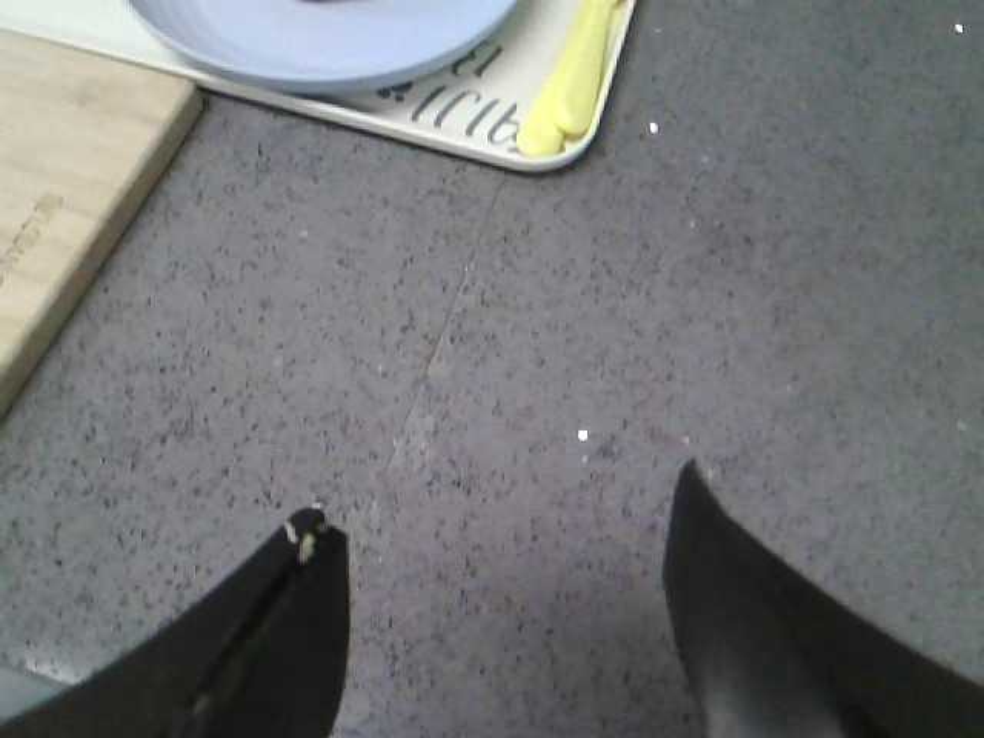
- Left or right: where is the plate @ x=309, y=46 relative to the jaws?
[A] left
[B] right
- A
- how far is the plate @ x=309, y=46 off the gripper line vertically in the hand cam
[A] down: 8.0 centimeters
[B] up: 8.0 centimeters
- B
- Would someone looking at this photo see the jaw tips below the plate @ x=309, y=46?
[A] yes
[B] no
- A
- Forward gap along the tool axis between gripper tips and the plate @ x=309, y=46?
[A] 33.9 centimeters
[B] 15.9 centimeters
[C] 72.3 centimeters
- A
